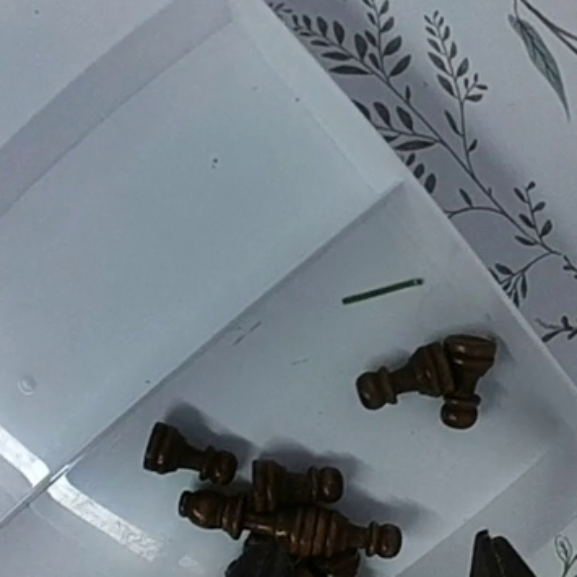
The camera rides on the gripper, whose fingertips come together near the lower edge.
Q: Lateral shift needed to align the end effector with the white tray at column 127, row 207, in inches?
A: left by 3.0 inches
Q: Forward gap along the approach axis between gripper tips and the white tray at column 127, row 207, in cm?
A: roughly 9.3 centimetres
